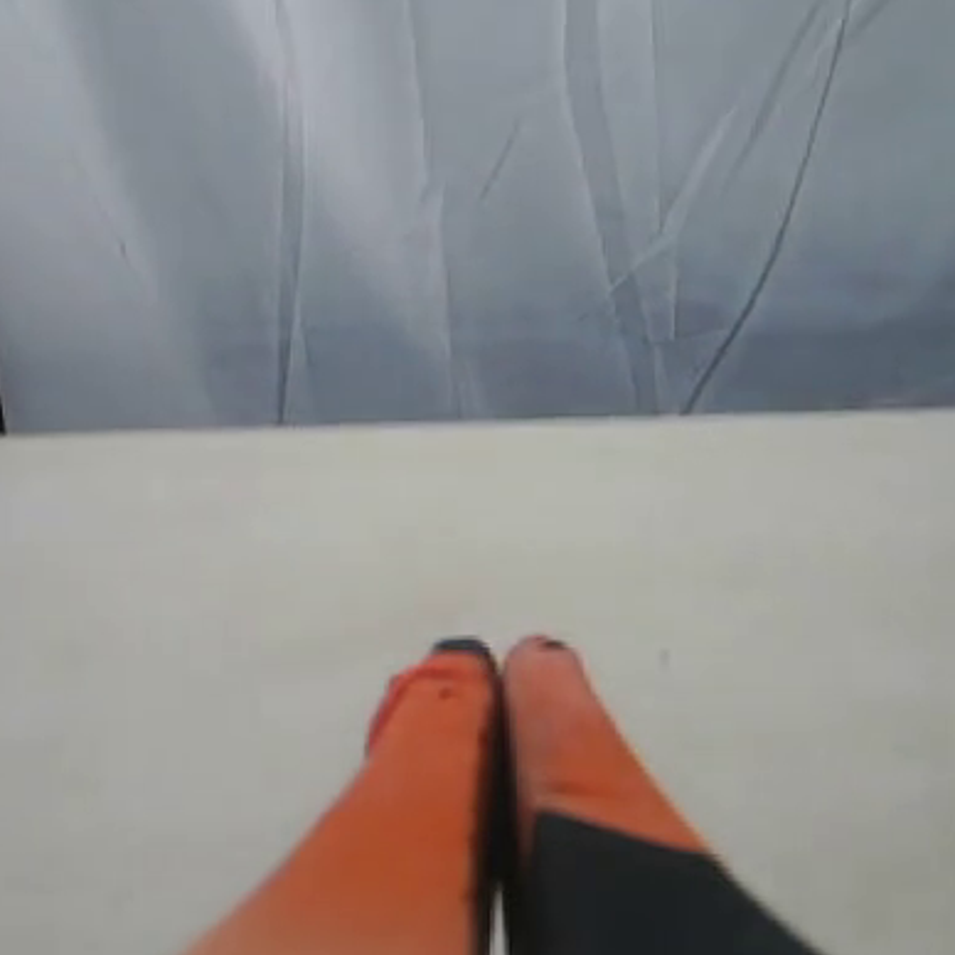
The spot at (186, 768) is 0 centimeters above the table.
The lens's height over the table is 30 centimeters.
